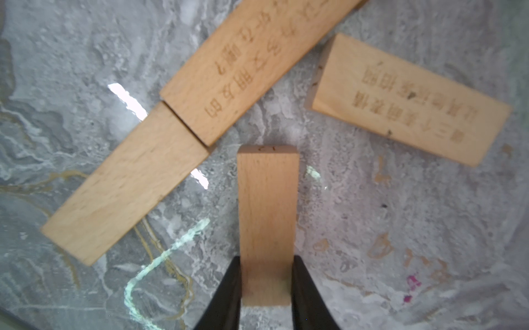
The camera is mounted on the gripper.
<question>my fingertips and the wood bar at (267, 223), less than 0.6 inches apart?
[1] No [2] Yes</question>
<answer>[1]</answer>
